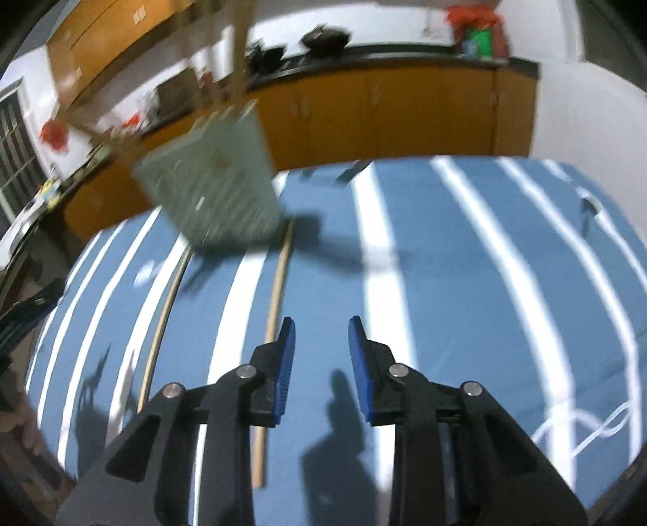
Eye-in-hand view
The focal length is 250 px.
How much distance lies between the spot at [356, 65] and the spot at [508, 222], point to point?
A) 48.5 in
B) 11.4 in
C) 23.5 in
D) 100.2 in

A) 48.5 in

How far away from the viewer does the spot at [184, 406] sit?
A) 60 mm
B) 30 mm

A) 60 mm

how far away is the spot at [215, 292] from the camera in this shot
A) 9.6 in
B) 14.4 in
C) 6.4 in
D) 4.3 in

A) 9.6 in

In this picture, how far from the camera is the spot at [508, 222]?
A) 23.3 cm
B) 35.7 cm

A) 23.3 cm

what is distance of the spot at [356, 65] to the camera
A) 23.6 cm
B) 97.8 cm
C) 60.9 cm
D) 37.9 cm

B) 97.8 cm

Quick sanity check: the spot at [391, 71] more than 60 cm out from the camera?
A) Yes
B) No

A) Yes

